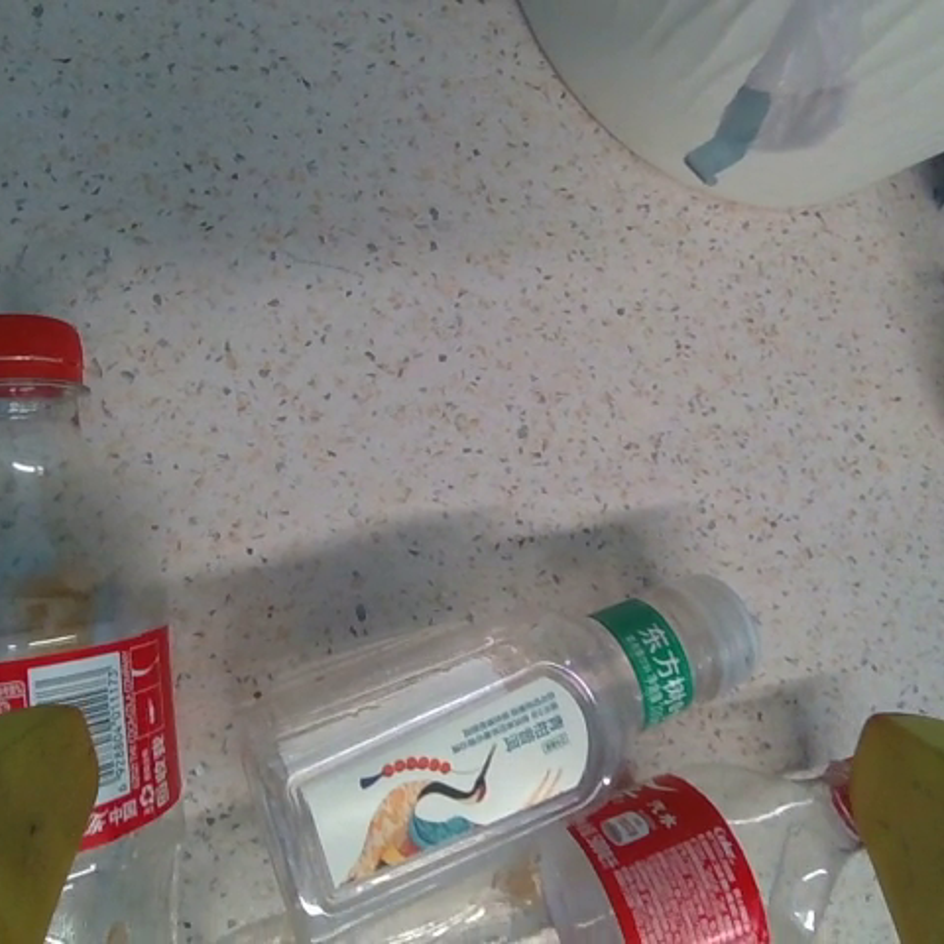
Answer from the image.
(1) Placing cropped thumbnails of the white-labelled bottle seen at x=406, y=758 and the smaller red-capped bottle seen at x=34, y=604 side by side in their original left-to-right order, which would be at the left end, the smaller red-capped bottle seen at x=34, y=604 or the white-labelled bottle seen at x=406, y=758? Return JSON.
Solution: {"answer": "the smaller red-capped bottle"}
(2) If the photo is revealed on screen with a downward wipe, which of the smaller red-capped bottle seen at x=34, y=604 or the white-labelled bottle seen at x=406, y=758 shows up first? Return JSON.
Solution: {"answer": "the smaller red-capped bottle"}
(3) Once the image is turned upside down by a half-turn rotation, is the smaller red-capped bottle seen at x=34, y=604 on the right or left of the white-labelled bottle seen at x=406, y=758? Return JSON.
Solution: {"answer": "right"}
